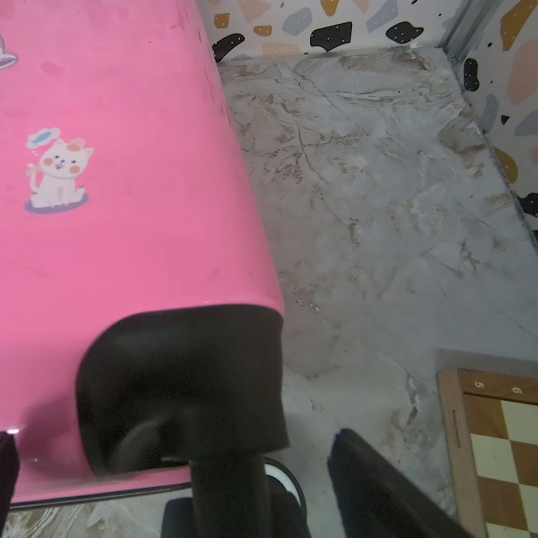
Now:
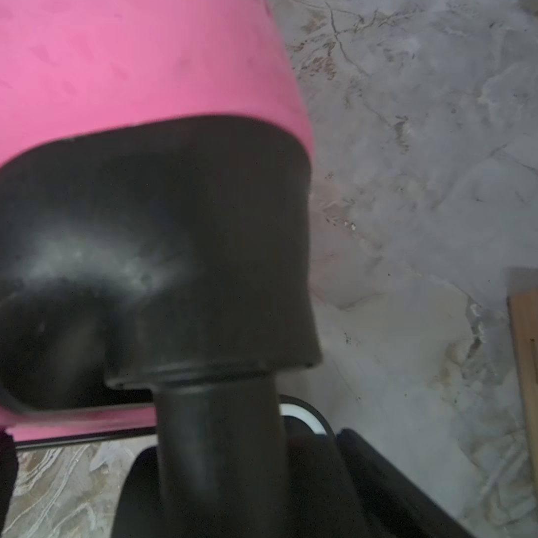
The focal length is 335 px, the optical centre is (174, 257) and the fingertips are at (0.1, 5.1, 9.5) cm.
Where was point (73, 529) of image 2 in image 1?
out of view
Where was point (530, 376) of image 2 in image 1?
[453, 441]
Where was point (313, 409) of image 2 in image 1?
[286, 469]
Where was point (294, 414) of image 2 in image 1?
[273, 473]
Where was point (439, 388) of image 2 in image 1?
[387, 450]
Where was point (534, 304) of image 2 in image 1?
[453, 382]
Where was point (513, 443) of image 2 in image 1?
[444, 498]
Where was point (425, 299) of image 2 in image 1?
[374, 373]
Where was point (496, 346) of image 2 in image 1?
[429, 414]
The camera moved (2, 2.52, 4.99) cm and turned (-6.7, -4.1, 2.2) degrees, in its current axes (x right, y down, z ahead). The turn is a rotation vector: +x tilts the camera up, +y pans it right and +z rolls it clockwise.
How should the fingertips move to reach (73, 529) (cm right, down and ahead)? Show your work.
In image 1: out of view, so can't triangulate
Depth by eye ≈ 23.9 cm
Right of the camera ≈ -7.2 cm
Down from the camera ≈ 18.1 cm
Offset = (right, down, depth) - fingertips = (-7.2, 18.1, 23.9) - (0.1, 5.1, 9.5) = (-7.3, 13.0, 14.4) cm
Is that point where the fingertips would close? no
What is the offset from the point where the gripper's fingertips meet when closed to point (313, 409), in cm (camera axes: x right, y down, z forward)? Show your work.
In image 1: (286, 469)
Lens distortion: small
Corrected for the turn = (286, 469) rotated by (6.7, 4.1, -2.2) degrees = (312, 418)
Disparity in y = 418 - 409 = 9 px, too small to triangulate
Depth by eye ≈ 19.3 cm
Right of the camera ≈ 8.0 cm
Down from the camera ≈ 8.2 cm
Offset = (right, down, depth) - fingertips = (8.0, 8.2, 19.3) - (0.1, 5.1, 9.5) = (7.9, 3.1, 9.8) cm
Is that point where the fingertips would close? no
